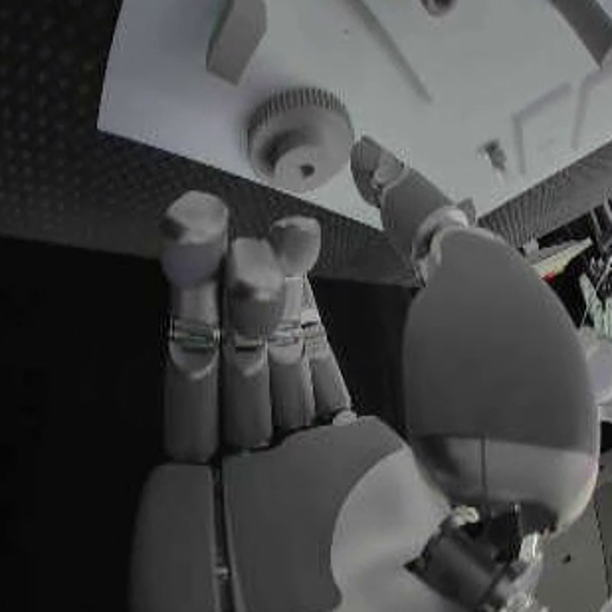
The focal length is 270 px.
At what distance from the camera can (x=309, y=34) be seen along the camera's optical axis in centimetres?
8.8

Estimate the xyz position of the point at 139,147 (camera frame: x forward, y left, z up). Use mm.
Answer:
(127, 98, 67)

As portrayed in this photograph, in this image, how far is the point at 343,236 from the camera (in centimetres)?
27.9

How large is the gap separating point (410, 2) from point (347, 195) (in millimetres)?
141

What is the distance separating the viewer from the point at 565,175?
0.738 feet

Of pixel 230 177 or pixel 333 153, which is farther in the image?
pixel 230 177

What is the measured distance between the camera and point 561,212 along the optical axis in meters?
0.37

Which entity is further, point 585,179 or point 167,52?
point 585,179

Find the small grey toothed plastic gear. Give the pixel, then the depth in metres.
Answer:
[300, 135], 0.120 metres

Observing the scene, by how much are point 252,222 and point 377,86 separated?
0.445 ft

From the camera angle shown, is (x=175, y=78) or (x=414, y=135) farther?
(x=414, y=135)

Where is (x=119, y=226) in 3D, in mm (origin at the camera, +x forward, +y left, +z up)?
(180, 147, 44)

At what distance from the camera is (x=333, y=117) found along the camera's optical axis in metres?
0.12

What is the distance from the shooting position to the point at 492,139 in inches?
6.15

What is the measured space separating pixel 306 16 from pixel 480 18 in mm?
76

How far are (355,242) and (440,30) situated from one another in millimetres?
229

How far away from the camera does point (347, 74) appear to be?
107 millimetres

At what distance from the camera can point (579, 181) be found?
245 mm
